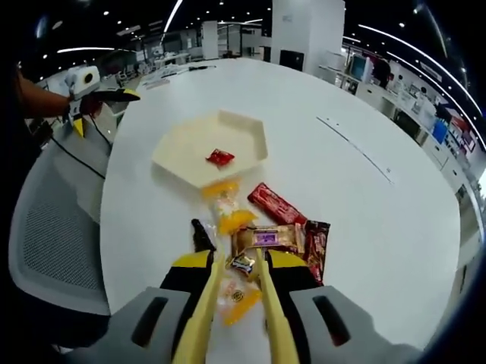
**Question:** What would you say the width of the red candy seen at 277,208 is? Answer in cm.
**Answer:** About 3.0 cm

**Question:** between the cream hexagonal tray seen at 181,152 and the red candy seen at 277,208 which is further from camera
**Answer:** The cream hexagonal tray

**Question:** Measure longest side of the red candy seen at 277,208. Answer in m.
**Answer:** About 0.072 m

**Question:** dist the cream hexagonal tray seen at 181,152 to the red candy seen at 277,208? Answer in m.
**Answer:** About 0.209 m

